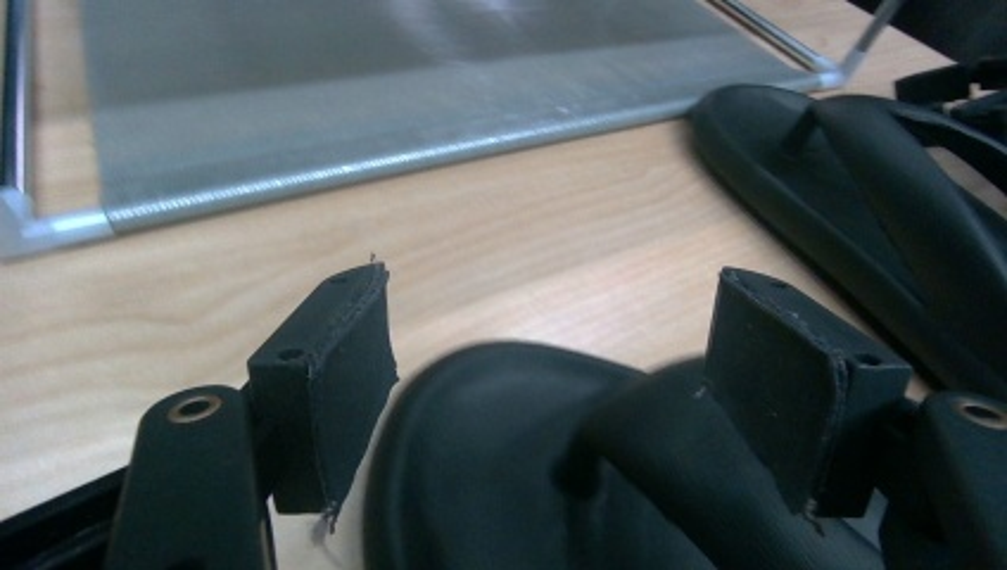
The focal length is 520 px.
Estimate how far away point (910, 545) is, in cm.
6.3
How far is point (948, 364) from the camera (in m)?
0.197
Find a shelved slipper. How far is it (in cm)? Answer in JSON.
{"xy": [822, 162], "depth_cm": 26.9}
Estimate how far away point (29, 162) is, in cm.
20.5
